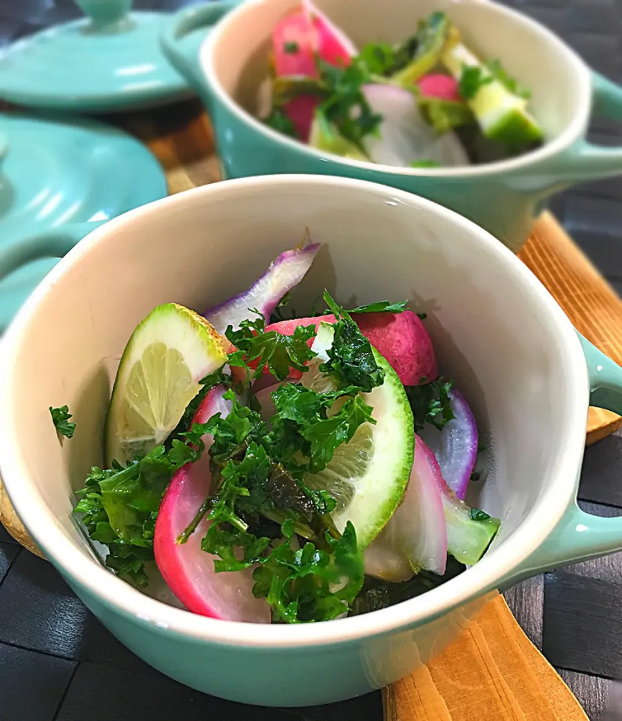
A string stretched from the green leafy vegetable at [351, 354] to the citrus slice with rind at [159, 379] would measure 36 millimeters.
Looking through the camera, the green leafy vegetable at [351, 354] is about 202 millimeters away.
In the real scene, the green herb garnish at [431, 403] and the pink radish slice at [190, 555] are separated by 64 millimeters, point to point.
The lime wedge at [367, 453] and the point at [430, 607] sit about 39 millimeters from each other.
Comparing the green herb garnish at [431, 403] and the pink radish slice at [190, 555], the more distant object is the green herb garnish.
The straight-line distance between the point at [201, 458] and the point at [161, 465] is 7 millimeters.
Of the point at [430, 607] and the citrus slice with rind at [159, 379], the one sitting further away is the citrus slice with rind at [159, 379].
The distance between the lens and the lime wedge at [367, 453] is 195 millimeters.
